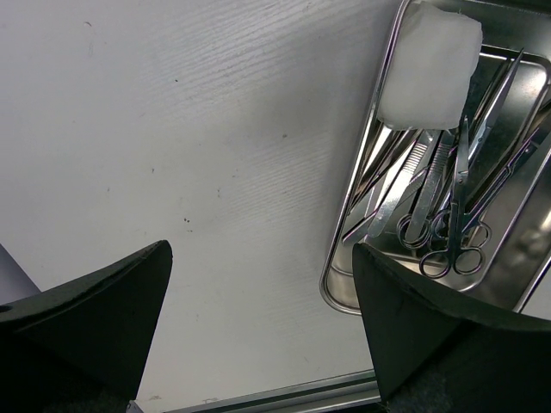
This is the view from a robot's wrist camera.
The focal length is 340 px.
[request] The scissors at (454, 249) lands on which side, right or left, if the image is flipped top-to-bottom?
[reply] right
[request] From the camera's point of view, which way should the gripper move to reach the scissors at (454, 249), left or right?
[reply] right
